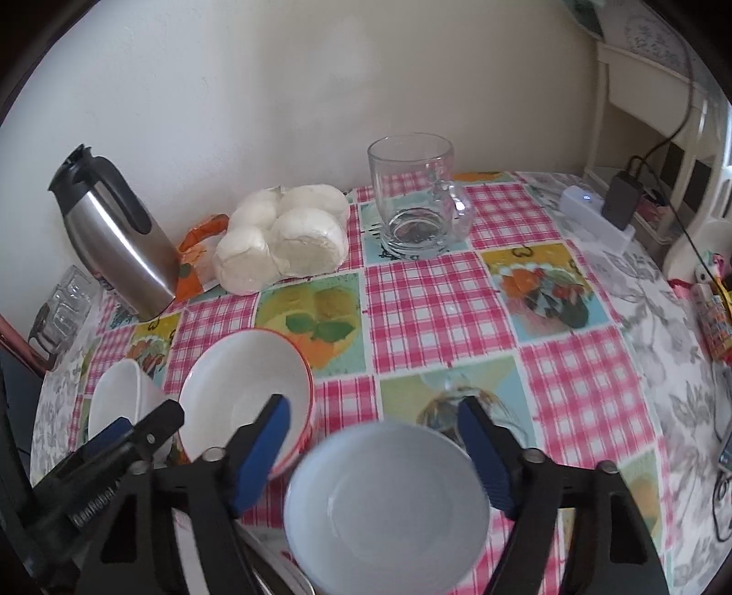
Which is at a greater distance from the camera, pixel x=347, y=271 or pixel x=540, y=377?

Probably pixel x=347, y=271.

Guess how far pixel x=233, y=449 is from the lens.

Estimated at 73 millimetres.

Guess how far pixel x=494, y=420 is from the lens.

Roughly 188 millimetres from the viewpoint.

